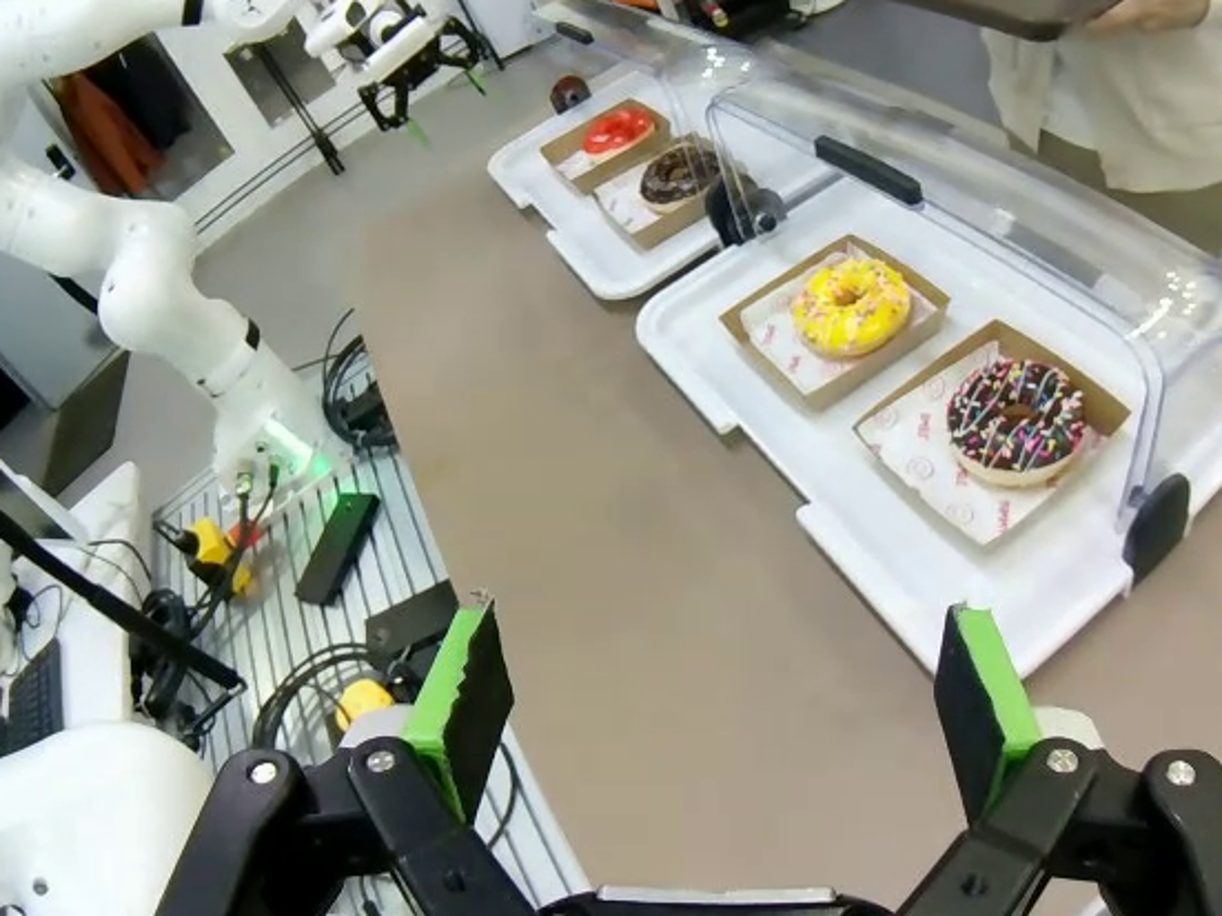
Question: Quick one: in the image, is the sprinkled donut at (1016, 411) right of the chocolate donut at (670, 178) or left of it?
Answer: right

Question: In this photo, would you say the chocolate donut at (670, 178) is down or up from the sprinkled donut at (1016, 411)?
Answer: up

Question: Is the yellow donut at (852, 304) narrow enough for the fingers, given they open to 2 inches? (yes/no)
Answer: no

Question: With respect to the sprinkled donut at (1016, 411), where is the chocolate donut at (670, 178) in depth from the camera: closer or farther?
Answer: farther

